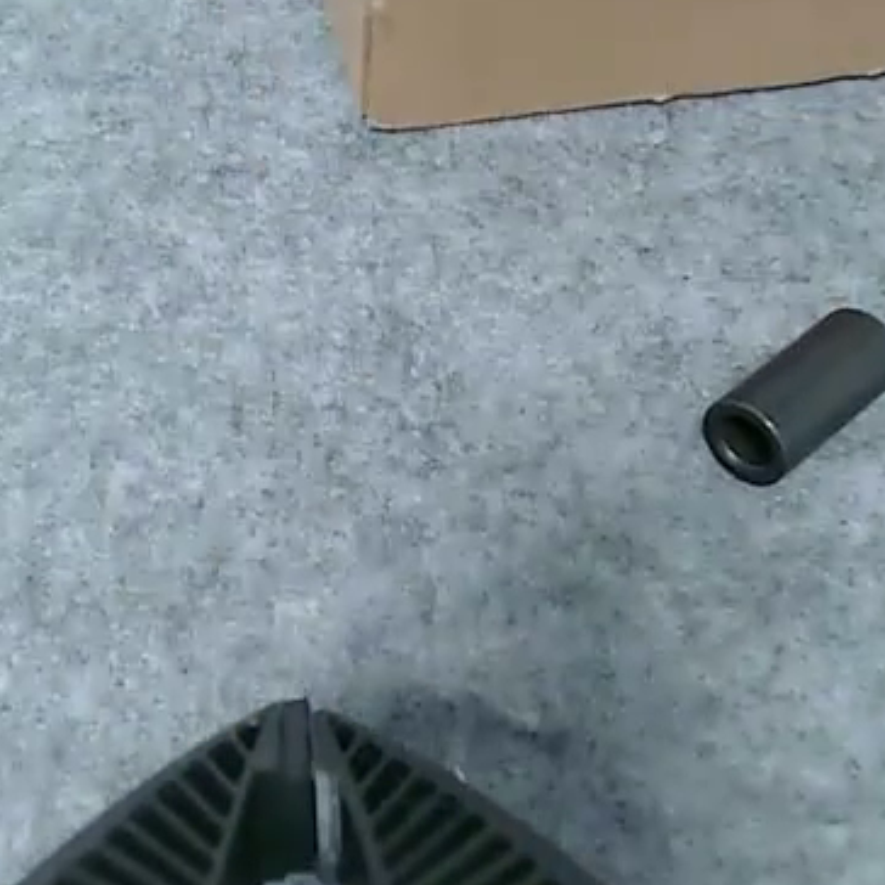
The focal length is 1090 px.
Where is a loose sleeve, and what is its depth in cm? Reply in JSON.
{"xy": [803, 399], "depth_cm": 19.3}
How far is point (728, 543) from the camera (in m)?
0.197
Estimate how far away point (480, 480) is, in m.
0.200
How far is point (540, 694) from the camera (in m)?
0.182
